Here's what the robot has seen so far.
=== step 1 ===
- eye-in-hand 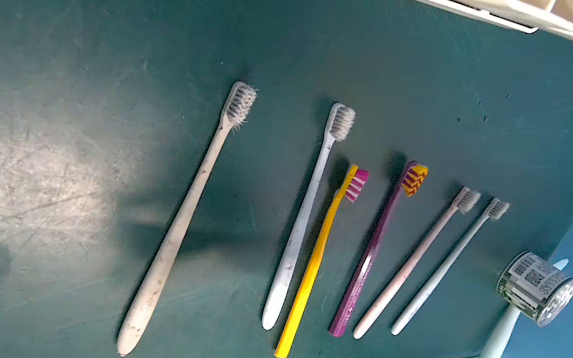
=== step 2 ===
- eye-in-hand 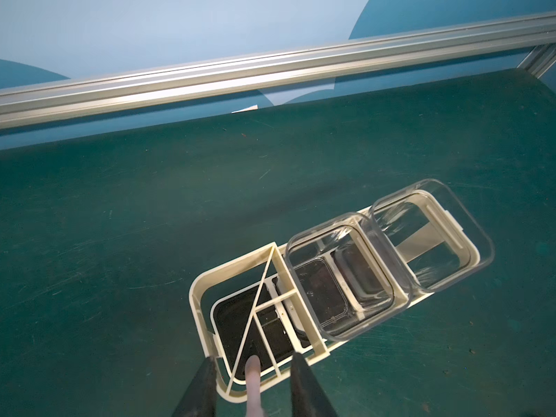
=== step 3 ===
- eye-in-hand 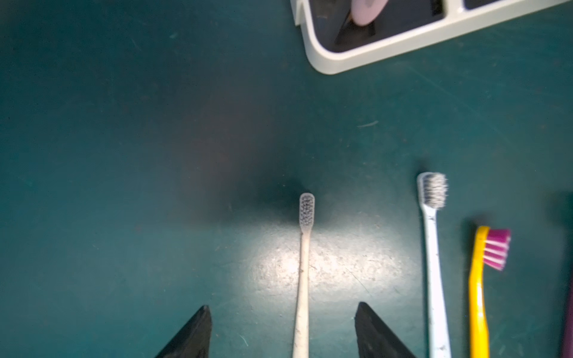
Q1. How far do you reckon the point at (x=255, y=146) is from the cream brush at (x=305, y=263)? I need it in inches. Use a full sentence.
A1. In the real scene, the point at (x=255, y=146) and the cream brush at (x=305, y=263) are separated by 3.4 inches, point to point.

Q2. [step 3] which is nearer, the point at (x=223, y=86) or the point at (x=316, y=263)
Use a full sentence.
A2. Of the point at (x=223, y=86) and the point at (x=316, y=263), the lower depth value goes to the point at (x=223, y=86).

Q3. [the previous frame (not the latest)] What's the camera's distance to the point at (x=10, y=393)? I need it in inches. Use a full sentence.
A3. The point at (x=10, y=393) is at a depth of 7.4 inches.

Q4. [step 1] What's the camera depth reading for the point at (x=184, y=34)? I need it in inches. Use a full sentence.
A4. The point at (x=184, y=34) is at a depth of 7.8 inches.

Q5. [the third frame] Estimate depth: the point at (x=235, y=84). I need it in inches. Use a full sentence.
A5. The camera is separated from the point at (x=235, y=84) by 5.0 inches.

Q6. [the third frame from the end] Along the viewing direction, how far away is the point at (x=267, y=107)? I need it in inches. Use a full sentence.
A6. The point at (x=267, y=107) sits 9.8 inches from the camera.

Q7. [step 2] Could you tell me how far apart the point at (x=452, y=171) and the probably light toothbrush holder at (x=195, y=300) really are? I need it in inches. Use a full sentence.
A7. Measured in 3D, the distance from the point at (x=452, y=171) to the probably light toothbrush holder at (x=195, y=300) is 15.6 inches.

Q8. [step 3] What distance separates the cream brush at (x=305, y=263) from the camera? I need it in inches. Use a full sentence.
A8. The camera is separated from the cream brush at (x=305, y=263) by 5.8 inches.

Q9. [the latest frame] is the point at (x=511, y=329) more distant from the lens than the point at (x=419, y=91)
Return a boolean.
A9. True

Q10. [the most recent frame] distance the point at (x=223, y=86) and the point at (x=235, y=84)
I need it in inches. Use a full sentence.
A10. The Euclidean distance from the point at (x=223, y=86) to the point at (x=235, y=84) measures 0.3 inches.

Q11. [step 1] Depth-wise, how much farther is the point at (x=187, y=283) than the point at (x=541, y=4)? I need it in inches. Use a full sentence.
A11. With the point at (x=541, y=4) set to zero depth, the point at (x=187, y=283) sits at 5.0 inches.

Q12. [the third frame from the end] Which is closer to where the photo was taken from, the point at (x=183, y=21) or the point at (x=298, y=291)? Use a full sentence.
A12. The point at (x=183, y=21) and the point at (x=298, y=291) differ in depth, and the closer of them is the point at (x=183, y=21).

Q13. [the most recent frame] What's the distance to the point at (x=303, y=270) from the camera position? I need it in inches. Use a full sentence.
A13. Relative to the camera, the point at (x=303, y=270) sits at a depth of 5.8 inches.

